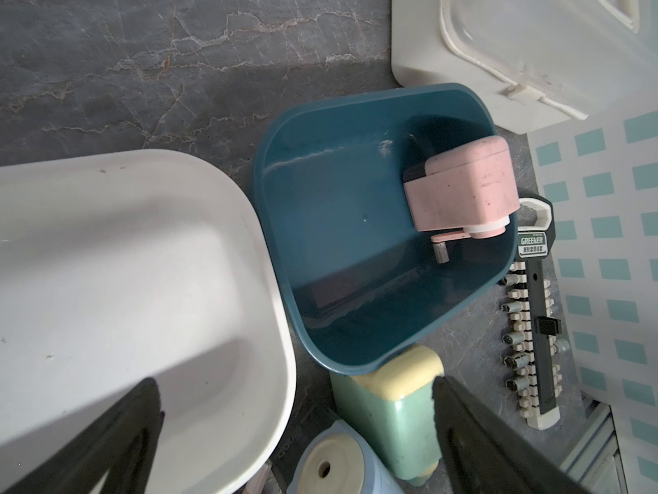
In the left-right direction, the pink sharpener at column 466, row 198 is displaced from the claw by 144 mm to the right.
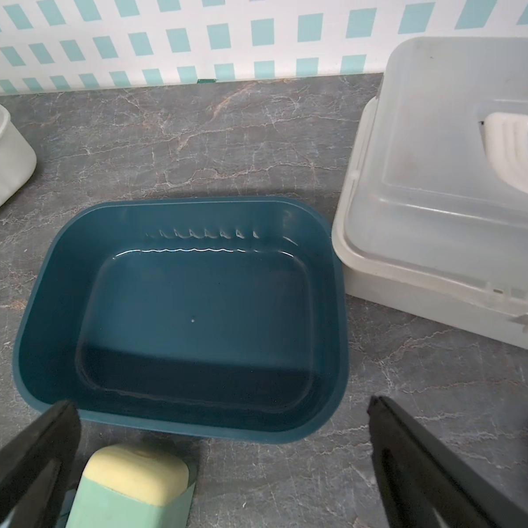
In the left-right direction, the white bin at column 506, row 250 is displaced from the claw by 147 mm to the right.
